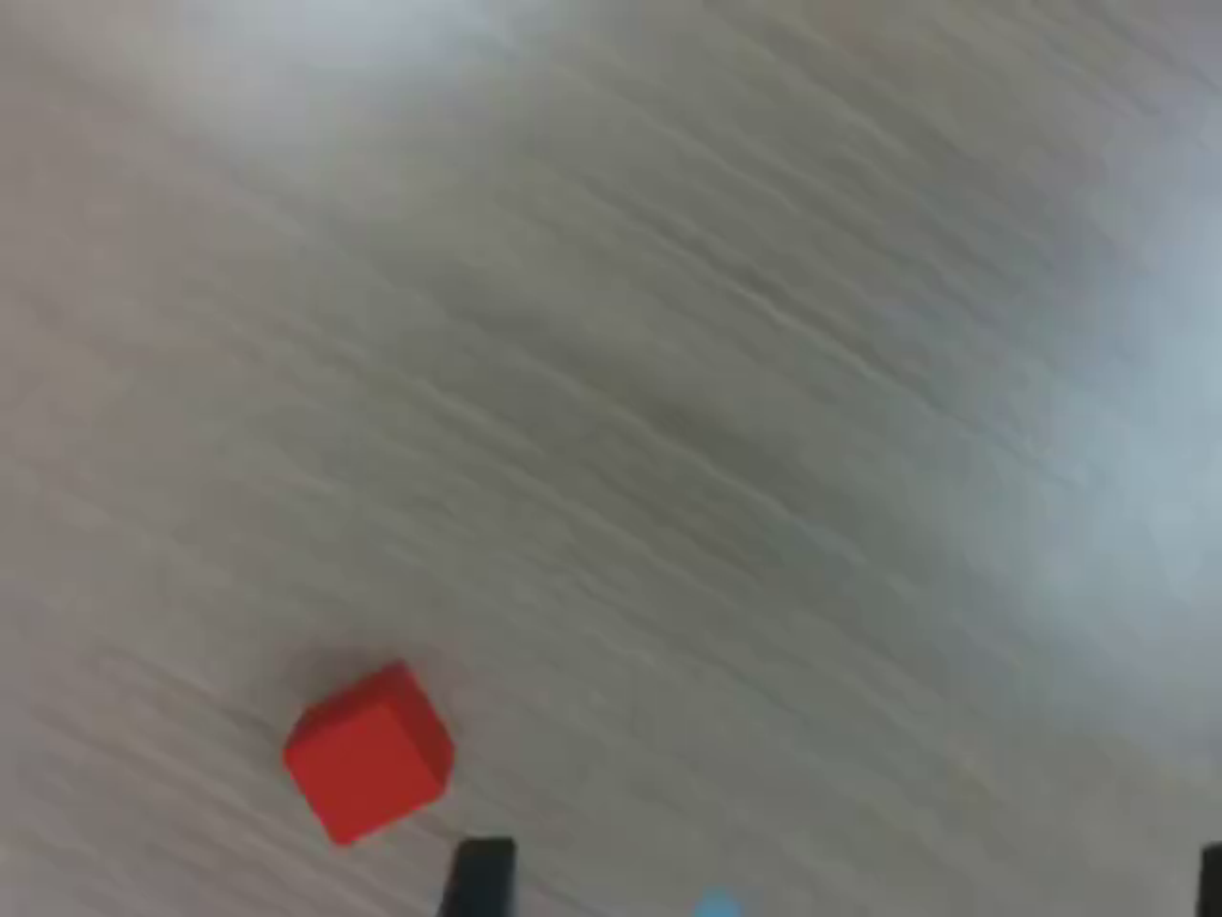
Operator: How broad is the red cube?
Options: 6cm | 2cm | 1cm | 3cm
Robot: 3cm
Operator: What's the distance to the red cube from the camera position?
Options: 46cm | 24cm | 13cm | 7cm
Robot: 24cm
